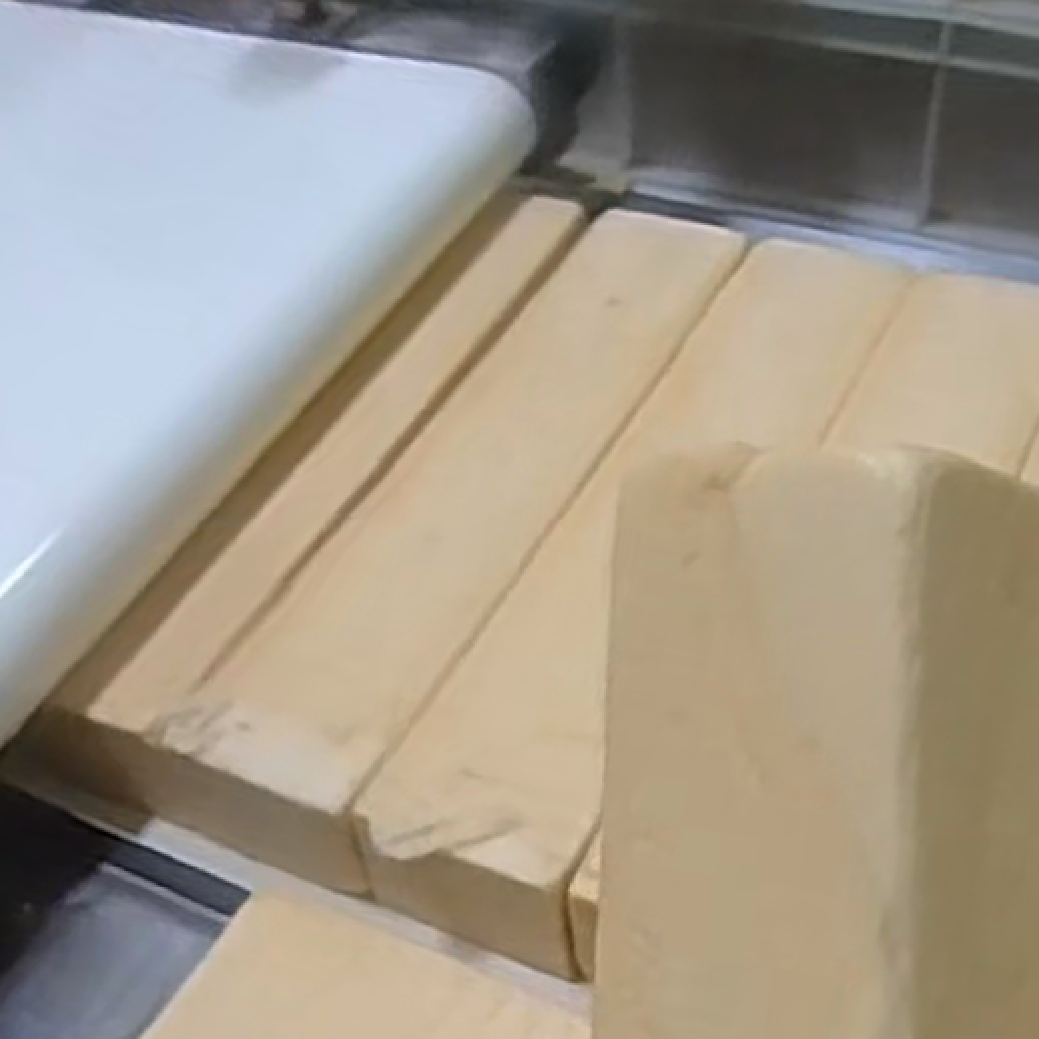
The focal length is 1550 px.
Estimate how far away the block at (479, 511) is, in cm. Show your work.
Endpoints: (618, 211), (236, 849)
Actual size ≈ 30.3 cm
Size in pixels = sqrt((618 - 236)^2 + (849 - 211)^2) = 744 px
Depth = focal length * actual size / size in pixels = 1550 * 30.3 / 744 = 63.1 cm
